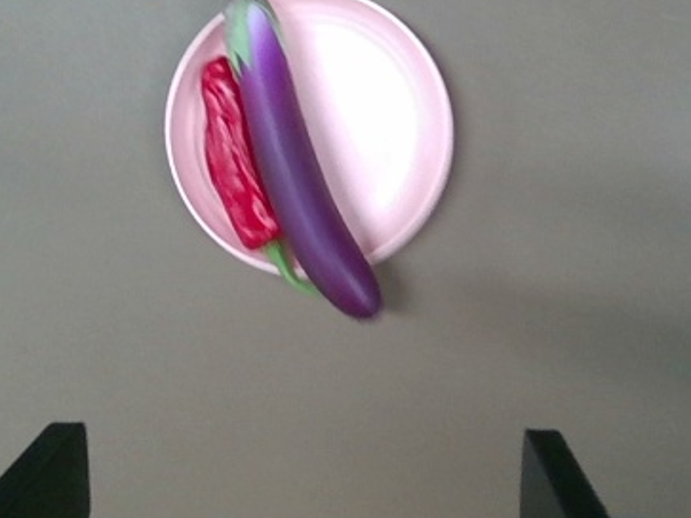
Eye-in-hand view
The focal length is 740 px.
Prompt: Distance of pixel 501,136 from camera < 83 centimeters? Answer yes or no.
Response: yes

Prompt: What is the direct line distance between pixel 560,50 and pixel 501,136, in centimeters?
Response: 7.0 centimeters

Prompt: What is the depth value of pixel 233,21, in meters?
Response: 0.461 meters

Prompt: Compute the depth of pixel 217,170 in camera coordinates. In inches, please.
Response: 19.9 inches

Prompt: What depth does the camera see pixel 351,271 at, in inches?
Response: 19.0 inches

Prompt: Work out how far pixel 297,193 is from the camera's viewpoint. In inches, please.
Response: 18.6 inches

